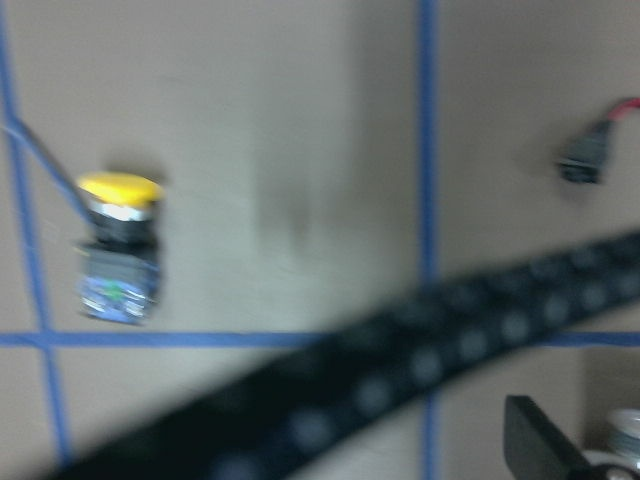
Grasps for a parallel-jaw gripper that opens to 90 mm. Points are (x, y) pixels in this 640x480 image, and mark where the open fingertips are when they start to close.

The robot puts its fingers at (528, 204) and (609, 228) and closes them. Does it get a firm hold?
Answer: No

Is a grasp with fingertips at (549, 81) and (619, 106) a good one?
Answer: No

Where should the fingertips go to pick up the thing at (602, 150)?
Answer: [[548, 134], [615, 163]]

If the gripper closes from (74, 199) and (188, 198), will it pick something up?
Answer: Yes

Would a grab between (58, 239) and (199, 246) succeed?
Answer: Yes

